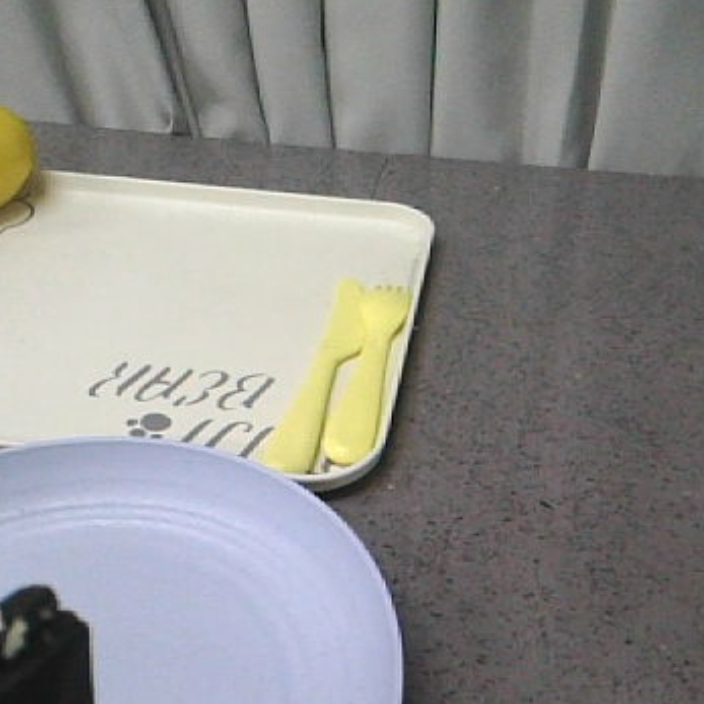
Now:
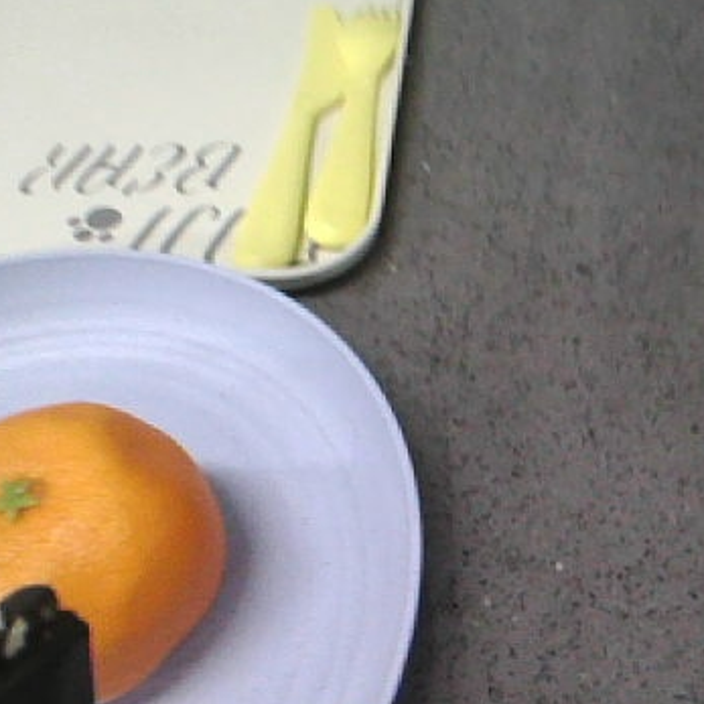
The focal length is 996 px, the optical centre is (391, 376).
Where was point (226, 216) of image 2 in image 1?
[257, 430]
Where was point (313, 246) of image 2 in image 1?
[327, 461]
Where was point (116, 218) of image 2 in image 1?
[166, 422]
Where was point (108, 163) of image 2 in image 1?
[163, 380]
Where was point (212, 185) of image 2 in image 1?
[247, 405]
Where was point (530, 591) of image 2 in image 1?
out of view
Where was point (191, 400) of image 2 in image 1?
[216, 572]
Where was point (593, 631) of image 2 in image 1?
out of view
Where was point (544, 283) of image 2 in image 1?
[513, 511]
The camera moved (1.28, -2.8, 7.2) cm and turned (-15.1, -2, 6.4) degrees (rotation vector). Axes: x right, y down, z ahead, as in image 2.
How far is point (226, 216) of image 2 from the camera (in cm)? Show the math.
Match in image 1: (257, 430)
Lens distortion: small
Without the rotation = (257, 430) rotated by (15.1, 2, -6.4) degrees = (282, 178)
Parallax in x = 282 - 226 = 56 px
Pixels from centre = 282 - 391 = -109 px
Depth = (focal length * move right - pixels from centre * move ahead) / parallax = (996 * 1.28 - (-109) * 7.2) / 56 = (1274.88 - (-784.8)) / 56 = 2059.68 / 56 = 36.8 cm
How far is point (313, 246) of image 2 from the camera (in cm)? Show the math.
Match in image 1: (327, 461)
Lens distortion: small
Without the rotation = (327, 461) rotated by (15.1, 2, -6.4) degrees = (357, 202)
Parallax in x = 357 - 313 = 44 px
Pixels from centre = 357 - 391 = -34 px
Depth = (focal length * move right - pixels from centre * move ahead) / parallax = (996 * 1.28 - (-34) * 7.2) / 44 = (1274.88 - (-244.8)) / 44 = 1519.68 / 44 = 34.5 cm
